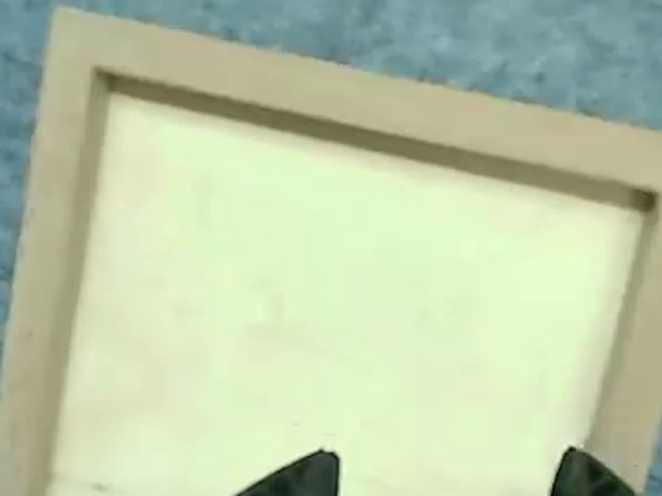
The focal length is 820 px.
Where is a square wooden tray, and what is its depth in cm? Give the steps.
Pixel: (289, 256)
Endpoints: (7, 327), (650, 461)
Span in pixels = √((650 - 7)² + (461 - 327)²) = 657 px
Real span ≈ 12.1 cm
Depth = focal length · real span / span in pixels = 820 · 12.1 / 657 = 15.1 cm
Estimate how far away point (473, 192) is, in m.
0.15
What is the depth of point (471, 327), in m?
0.15
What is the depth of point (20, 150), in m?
0.16
